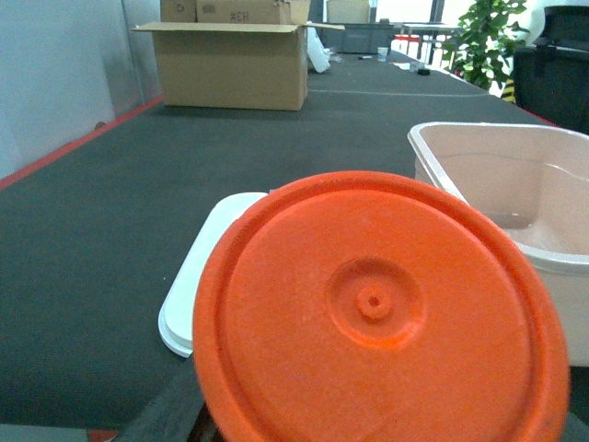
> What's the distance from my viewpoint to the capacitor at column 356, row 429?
No capacitor in view
> The point at column 356, row 271 is how far from the camera?
About 7.0 centimetres
> Tell me the distance from the viewpoint to the round orange plastic disc at column 377, row 313.
About 6.8 centimetres
